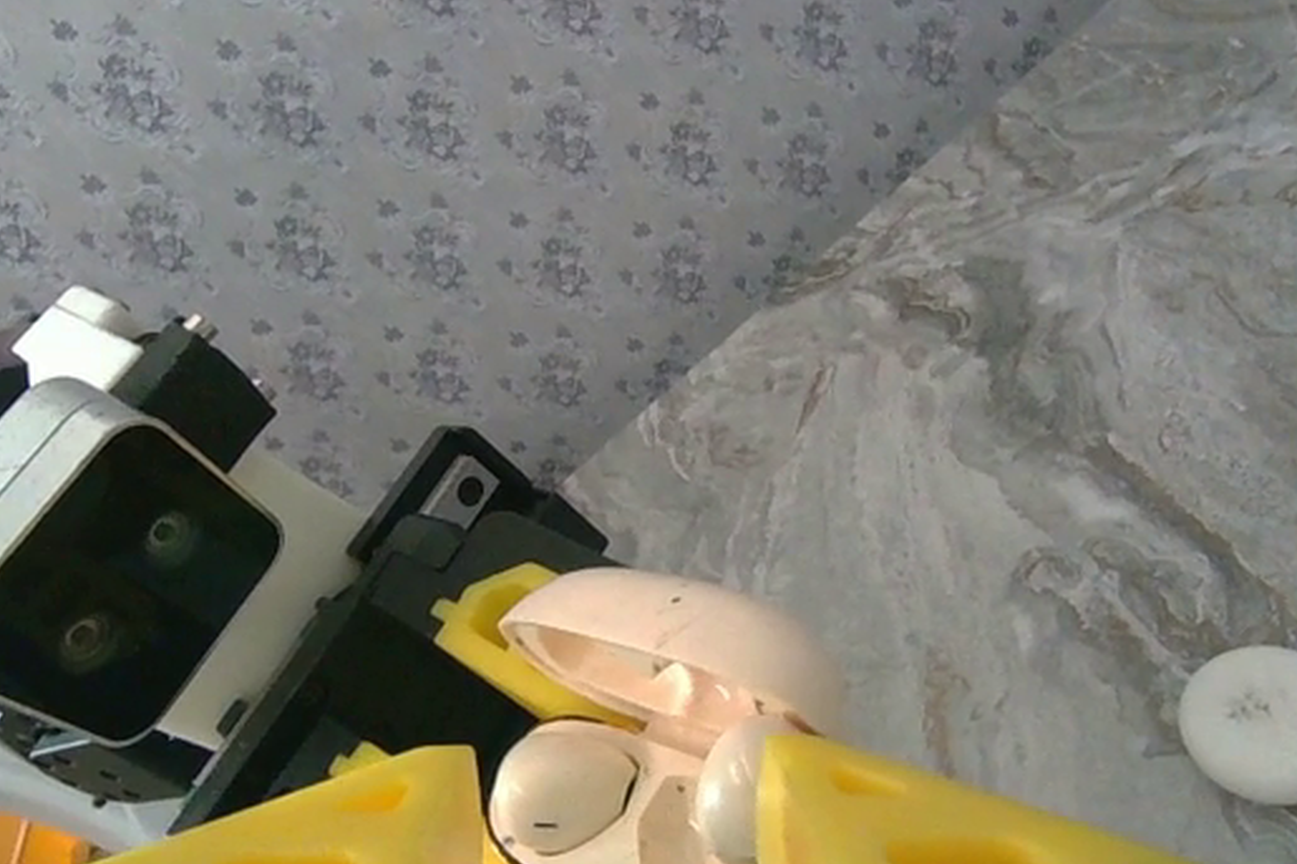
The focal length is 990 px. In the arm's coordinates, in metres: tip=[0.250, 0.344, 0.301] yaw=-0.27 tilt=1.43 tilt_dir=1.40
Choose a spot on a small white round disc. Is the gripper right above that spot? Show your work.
Small white round disc: at (1273, 721)
Spot straight below the gripper: below the image
Gap right in the image ≈ 0.062 m
Gap up in the image ≈ 0.130 m
Image right, in the arm's axes = (cos(yaw), sin(yaw)) = (cos(-0.27), sin(-0.27)) = (0.964, -0.267)
Image up, in the arm's axes = (-sin(yaw), cos(yaw)) = (0.267, 0.964)
Move = gap right × image right + gap up × image up = 0.062 × (0.964, -0.267) + 0.130 × (0.267, 0.964) = (0.094, 0.109) m
Goal = tip + move = (0.250, 0.344) + (0.094, 0.109) = (0.344, 0.453) m
Length of the move = √(0.094² + 0.109²) = 0.144 m
Lined up (within 0.02 m)? 0.144 ≥ 0.02, so no
